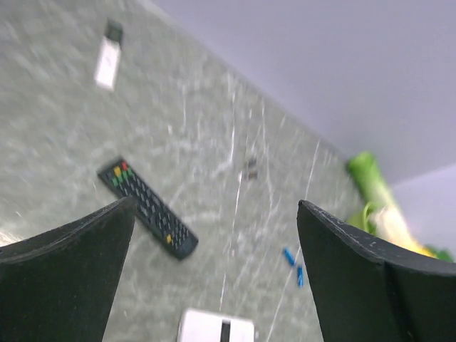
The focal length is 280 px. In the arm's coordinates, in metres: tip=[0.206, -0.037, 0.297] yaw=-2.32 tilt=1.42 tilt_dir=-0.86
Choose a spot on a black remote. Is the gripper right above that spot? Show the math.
Black remote: at (119, 177)
Spot straight below the gripper: (80, 271)
Error right in the image ≈ 0.018 m
Error up in the image ≈ 0.135 m
Image right, in the arm's axes = (cos(yaw), sin(yaw)) = (cos(-2.32), sin(-2.32)) = (-0.681, -0.732)
Image up, in the arm's axes = (-sin(yaw), cos(yaw)) = (0.732, -0.681)
Move = error right × image right + error up × image up = 0.018 × (-0.681, -0.732) + 0.135 × (0.732, -0.681) = (0.087, -0.105) m
New position = tip + move = (0.206, -0.037) + (0.087, -0.105) = (0.293, -0.142) m
Distance to move = √(0.087² + (-0.105)²) = 0.136 m
Lined up (within 0.02 m)? 0.136 ≥ 0.02, so no
